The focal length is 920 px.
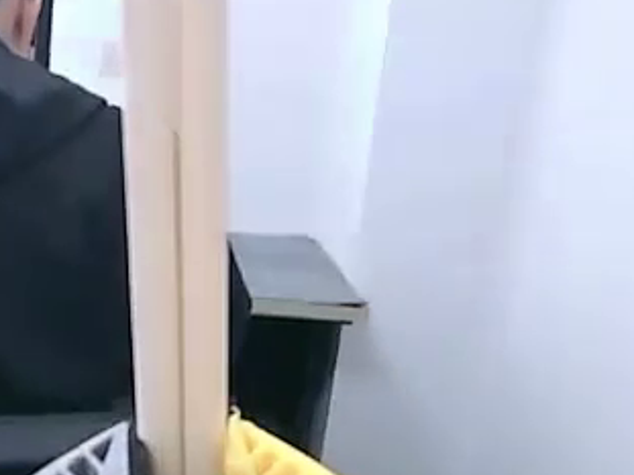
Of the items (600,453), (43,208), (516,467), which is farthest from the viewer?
(516,467)

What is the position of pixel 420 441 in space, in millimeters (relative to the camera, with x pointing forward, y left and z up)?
(1814, -201, -396)

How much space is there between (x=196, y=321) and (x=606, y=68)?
141.4 cm

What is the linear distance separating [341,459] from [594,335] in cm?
62.5

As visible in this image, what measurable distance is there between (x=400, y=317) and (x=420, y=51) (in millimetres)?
483

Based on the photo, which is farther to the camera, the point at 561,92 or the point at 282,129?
the point at 282,129

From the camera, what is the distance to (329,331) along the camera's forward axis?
1749 millimetres

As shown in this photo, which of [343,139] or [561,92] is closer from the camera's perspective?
[561,92]

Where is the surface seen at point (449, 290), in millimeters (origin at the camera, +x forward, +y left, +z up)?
(1750, -244, -99)

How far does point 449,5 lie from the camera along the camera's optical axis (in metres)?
1.665

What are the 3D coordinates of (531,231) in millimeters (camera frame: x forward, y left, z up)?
(1611, -357, 9)

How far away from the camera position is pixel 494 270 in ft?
5.680

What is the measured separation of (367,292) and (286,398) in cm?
26.3

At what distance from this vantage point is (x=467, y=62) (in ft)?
5.509

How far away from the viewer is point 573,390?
4.773 ft

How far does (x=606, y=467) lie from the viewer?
53.21 inches

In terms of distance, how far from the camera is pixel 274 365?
1.785m

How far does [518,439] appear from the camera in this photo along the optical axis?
5.261ft

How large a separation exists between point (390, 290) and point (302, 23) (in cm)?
57.1

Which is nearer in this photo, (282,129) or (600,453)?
(600,453)

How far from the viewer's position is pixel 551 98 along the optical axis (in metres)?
1.585

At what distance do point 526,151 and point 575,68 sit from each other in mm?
176

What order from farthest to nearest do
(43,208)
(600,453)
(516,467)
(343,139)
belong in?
(343,139)
(516,467)
(600,453)
(43,208)
